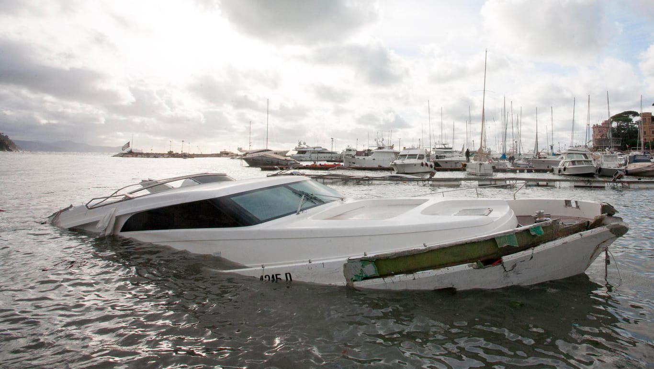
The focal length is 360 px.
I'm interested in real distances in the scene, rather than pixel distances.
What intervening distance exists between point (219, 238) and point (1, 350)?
2.86m

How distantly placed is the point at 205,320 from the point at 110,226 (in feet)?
12.6

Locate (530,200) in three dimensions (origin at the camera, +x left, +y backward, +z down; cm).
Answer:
(-394, -689, 30)

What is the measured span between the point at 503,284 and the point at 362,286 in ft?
6.64

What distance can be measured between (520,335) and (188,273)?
504 cm

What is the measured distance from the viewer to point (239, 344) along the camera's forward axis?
4.02 m

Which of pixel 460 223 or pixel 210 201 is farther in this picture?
pixel 210 201

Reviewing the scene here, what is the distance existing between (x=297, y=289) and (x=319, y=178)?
71.2ft

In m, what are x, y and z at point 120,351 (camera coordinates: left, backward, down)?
(2.26, -3.89, 1.83)

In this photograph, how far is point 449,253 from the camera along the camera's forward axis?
4.78 meters

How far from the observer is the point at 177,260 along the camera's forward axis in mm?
6340

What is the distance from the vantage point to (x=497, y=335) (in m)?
4.17

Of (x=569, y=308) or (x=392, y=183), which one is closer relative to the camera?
(x=569, y=308)

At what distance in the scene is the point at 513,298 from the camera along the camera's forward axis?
198 inches

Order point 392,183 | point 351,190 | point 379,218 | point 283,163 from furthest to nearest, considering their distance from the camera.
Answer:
point 283,163, point 392,183, point 351,190, point 379,218

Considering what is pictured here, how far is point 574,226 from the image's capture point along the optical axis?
498 cm

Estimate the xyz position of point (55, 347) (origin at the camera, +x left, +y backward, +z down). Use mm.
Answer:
(3048, -3994, 1827)

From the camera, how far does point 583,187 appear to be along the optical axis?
25.4 m

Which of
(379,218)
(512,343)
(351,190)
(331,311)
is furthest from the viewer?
(351,190)

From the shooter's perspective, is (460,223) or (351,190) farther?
(351,190)

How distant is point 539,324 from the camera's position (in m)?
4.39

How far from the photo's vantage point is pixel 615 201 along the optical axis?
17172mm

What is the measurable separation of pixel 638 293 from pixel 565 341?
258 centimetres
